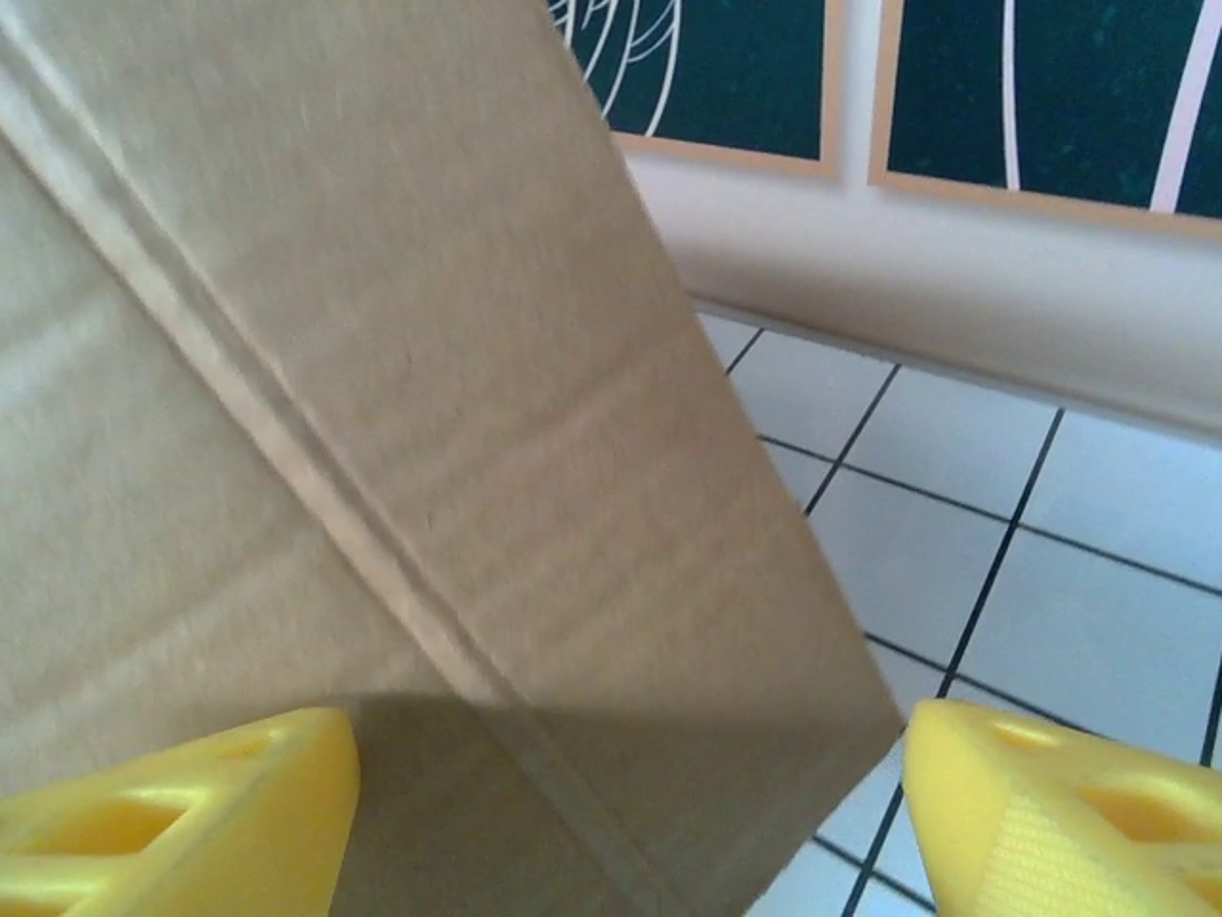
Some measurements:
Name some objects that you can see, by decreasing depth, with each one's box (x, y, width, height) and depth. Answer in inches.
1. framed green picture: [548, 0, 294, 174], 18.8 in
2. framed green picture: [871, 0, 351, 237], 14.5 in
3. brown cardboard box: [0, 0, 897, 915], 3.3 in

